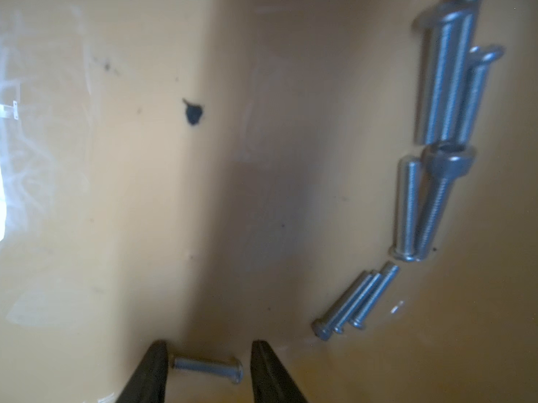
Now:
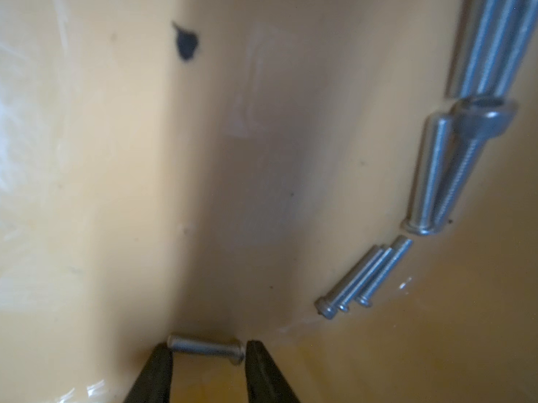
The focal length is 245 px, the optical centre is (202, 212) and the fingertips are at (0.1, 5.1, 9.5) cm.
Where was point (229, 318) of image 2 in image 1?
[230, 338]
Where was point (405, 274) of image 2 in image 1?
[396, 299]
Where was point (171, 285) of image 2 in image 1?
[182, 306]
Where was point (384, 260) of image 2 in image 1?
[374, 284]
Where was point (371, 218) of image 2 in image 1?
[360, 246]
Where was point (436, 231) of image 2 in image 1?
[421, 258]
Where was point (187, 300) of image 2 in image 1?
[193, 322]
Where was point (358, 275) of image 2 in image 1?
[350, 299]
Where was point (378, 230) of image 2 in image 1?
[367, 257]
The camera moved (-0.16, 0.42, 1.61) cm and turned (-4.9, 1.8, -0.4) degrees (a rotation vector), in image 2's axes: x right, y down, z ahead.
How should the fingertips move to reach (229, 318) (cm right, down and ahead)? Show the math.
Same point in image 1: (230, 338)
Lens distortion: small
With the camera's turn undone = (230, 338) rotated by (4.9, -1.8, 0.4) degrees = (221, 312)
Shift in x = 221 - 229 = -8 px, too small to triangulate
Depth ≈ 9.2 cm
Right of the camera ≈ 1.0 cm
Down from the camera ≈ 3.7 cm
Offset = (right, down, depth) - fingertips = (1.0, 3.7, 9.2) - (0.1, 5.1, 9.5) = (0.9, -1.4, -0.3) cm
Would closing now pinch that exact spot? maybe
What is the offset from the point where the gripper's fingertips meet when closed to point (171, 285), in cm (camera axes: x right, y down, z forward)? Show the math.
Same point in image 1: (182, 306)
Lens distortion: small
With the camera's turn undone = (182, 306) rotated by (4.9, -1.8, 0.4) degrees = (174, 283)
Shift in x = 174 - 171 = 3 px, too small to triangulate
Depth ≈ 7.8 cm
Right of the camera = (x - centre x) × depth / focal length = (171 - 202) × 7.8 / 245 = -1.0 cm
Down from the camera = (y - centre y) × depth / focal length = (285 - 212) × 7.8 / 245 = 2.3 cm
Offset = (right, down, depth) - fingertips = (-1.0, 2.3, 7.8) - (0.1, 5.1, 9.5) = (-1.1, -2.8, -1.7) cm
Would closing now pinch that exact spot? no
